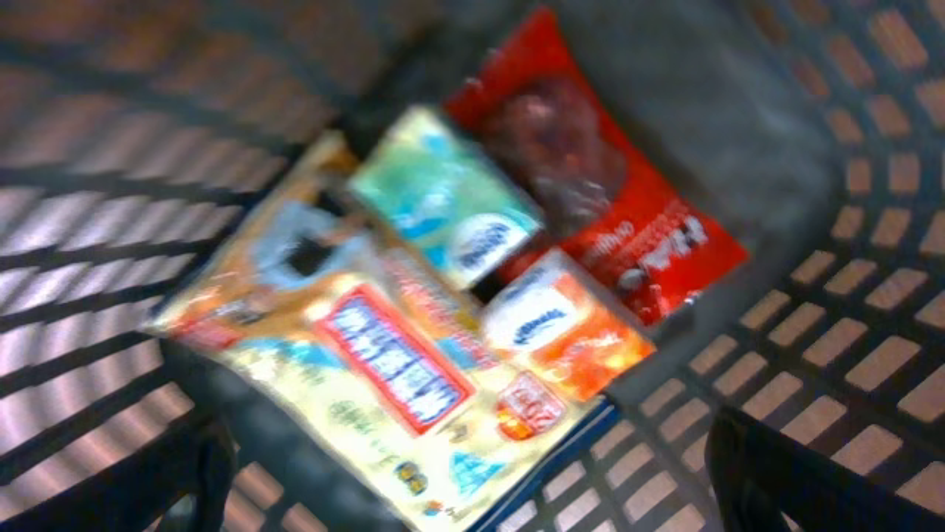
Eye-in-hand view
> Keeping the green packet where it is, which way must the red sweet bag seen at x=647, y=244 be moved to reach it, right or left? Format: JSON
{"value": "left"}
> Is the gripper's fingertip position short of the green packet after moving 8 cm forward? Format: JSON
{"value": true}
